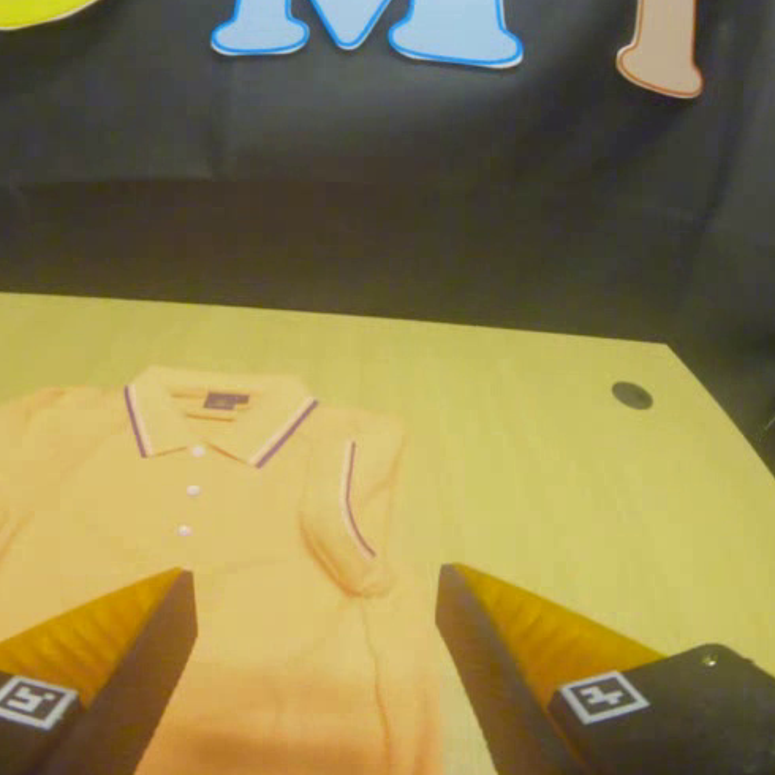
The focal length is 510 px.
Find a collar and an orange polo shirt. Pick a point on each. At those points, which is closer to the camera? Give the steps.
Collar: at (260, 404), depth ≈ 42.0 cm
Orange polo shirt: at (196, 470), depth ≈ 35.5 cm
Compare the depths: 35.5 < 42.0
Answer: orange polo shirt
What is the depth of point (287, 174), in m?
0.525
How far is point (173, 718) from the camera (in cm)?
19.0
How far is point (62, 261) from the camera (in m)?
0.589
